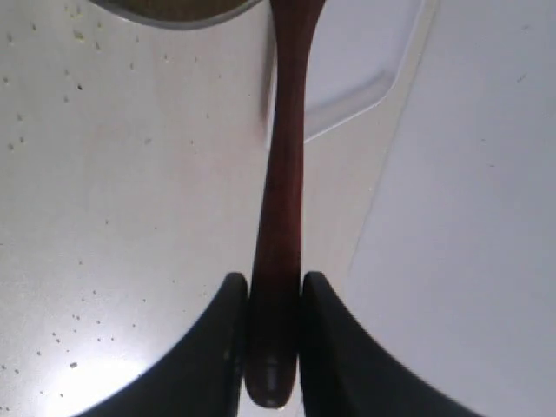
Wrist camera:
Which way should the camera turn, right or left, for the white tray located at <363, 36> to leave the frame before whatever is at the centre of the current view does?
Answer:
left
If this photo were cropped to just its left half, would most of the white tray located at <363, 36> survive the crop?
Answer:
no
